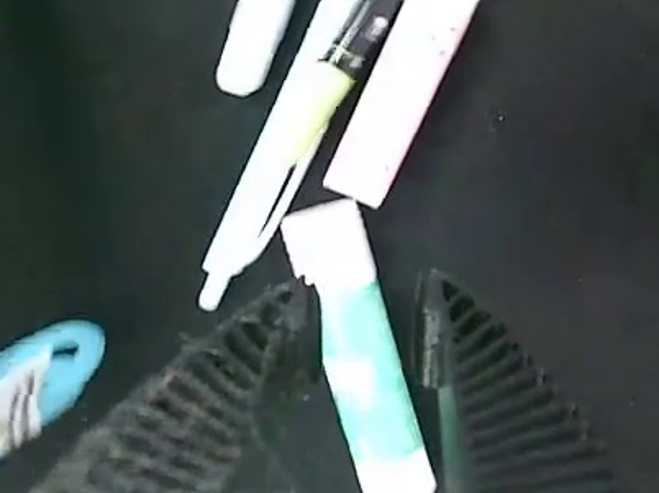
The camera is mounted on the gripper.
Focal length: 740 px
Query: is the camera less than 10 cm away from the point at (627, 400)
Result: Nope
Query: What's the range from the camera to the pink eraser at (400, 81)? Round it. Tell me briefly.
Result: Approximately 19 cm.
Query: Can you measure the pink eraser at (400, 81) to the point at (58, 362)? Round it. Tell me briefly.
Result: Roughly 12 cm in a straight line.
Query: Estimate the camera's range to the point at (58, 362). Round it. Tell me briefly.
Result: Estimated at 21 cm.
